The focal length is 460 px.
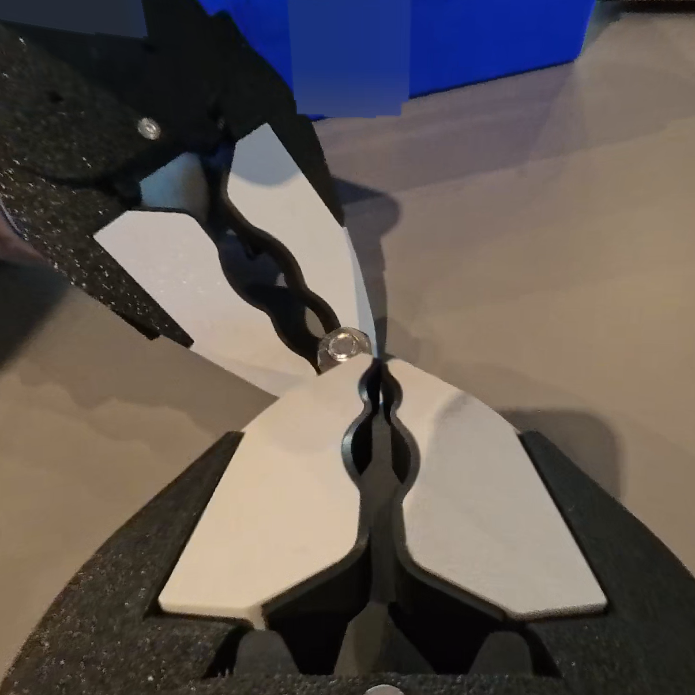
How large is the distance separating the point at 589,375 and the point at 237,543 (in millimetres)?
145

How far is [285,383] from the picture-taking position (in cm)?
16.5

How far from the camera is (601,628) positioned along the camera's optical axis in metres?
0.054

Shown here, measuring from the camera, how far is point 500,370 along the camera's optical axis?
0.175 meters

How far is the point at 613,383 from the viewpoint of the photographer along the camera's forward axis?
0.532 feet

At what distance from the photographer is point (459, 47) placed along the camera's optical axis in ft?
0.899

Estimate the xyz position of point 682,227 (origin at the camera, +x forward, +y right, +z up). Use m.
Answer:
(0.197, 0.147, 0.051)

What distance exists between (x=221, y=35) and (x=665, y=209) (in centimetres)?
19.0

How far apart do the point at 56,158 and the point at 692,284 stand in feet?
0.732

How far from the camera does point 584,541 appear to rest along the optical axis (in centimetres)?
6.6

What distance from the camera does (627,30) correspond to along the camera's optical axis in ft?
0.968

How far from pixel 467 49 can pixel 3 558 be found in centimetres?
32.7

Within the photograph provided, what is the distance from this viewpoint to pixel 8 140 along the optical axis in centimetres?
13.9

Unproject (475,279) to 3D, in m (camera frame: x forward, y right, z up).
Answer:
(0.205, 0.058, 0.028)

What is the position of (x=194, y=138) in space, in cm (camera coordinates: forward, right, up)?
(15.6, -4.6, 6.3)

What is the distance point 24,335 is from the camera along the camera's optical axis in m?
0.245

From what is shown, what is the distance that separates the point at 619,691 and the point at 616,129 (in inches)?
10.64
